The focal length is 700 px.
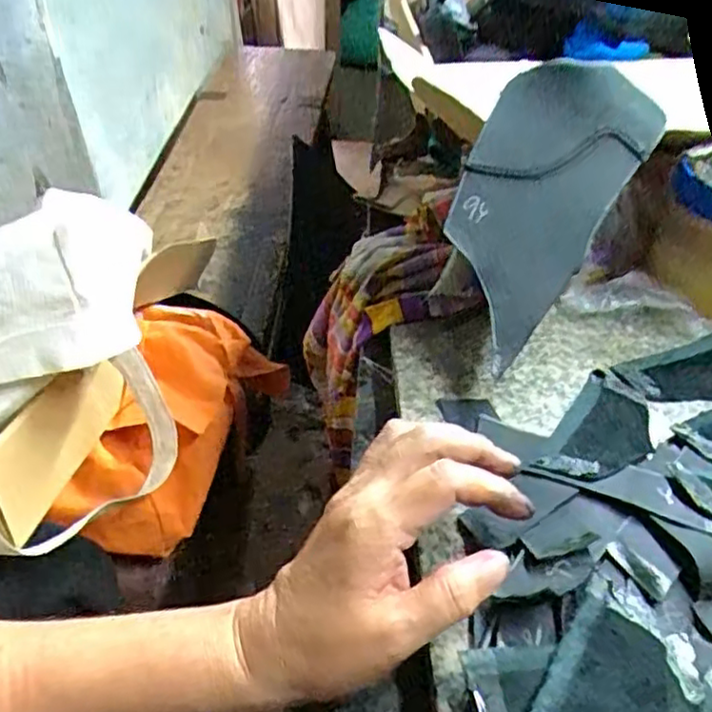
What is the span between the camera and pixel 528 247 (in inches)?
15.20

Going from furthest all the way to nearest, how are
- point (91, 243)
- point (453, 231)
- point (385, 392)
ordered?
point (91, 243)
point (385, 392)
point (453, 231)

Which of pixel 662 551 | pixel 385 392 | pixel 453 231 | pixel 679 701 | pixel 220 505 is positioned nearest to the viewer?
pixel 679 701

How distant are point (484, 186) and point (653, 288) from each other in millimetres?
132

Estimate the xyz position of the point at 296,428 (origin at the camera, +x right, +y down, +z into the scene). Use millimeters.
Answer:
(-61, 75, 719)

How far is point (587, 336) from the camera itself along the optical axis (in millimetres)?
435

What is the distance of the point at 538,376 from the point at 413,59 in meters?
0.367

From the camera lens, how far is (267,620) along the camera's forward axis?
0.946ft

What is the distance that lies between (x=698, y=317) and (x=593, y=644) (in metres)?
0.245

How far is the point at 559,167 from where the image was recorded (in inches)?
15.45

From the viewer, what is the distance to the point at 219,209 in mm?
1130

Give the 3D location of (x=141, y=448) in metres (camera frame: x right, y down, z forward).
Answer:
(-0.183, 0.079, 0.595)

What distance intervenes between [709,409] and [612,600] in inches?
6.10

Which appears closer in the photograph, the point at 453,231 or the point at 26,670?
the point at 26,670

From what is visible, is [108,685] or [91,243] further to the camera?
[91,243]

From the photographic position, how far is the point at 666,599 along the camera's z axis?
29.4cm

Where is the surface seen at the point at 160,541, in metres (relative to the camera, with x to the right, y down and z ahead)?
(-0.155, 0.146, 0.551)

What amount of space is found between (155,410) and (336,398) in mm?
146

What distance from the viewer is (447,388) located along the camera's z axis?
15.82 inches

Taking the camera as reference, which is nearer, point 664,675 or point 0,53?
point 664,675

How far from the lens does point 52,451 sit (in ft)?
1.714

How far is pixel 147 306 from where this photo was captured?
676mm

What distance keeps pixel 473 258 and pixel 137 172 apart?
1.389 meters
